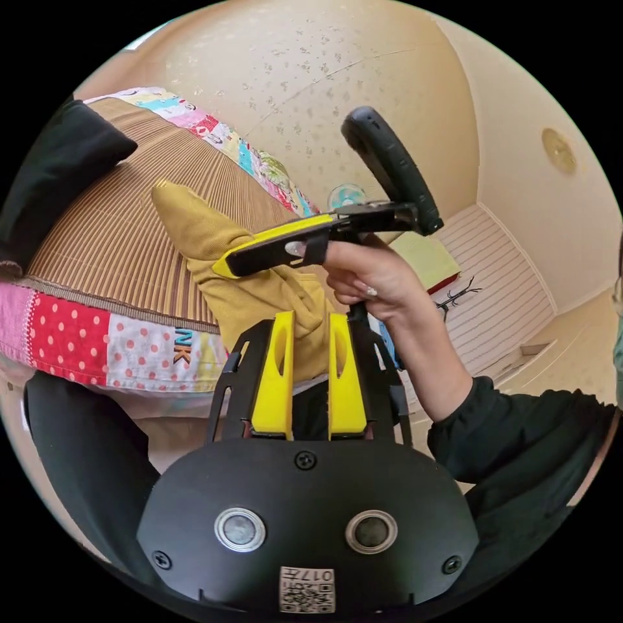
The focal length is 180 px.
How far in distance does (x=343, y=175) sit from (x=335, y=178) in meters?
0.12

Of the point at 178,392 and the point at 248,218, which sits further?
the point at 248,218

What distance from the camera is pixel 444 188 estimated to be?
2.20m

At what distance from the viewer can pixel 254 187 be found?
0.83 metres

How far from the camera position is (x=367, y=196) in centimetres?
220.1

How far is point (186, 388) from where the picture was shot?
0.23 metres

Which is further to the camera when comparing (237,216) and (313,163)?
(313,163)

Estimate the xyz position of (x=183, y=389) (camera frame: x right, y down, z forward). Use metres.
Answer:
(-0.201, 0.109, 0.228)

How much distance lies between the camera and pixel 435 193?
229.2 centimetres

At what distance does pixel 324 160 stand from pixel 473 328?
3.39m

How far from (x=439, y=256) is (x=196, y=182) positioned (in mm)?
3381

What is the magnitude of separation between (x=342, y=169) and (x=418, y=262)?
6.408ft

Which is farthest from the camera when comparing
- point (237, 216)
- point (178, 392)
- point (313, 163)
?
point (313, 163)

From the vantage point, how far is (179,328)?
0.736 ft

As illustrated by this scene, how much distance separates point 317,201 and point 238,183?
5.624 feet

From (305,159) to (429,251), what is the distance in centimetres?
245.1

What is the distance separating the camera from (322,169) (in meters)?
1.72

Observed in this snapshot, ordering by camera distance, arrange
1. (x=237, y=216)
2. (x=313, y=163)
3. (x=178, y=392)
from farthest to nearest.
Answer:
1. (x=313, y=163)
2. (x=237, y=216)
3. (x=178, y=392)

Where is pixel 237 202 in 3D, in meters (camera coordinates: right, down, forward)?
(-0.299, -0.457, 0.598)

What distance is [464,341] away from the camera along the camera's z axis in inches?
98.50

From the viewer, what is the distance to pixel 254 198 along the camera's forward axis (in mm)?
749

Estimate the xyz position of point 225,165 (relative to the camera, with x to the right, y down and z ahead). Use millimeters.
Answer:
(-435, -758, 651)
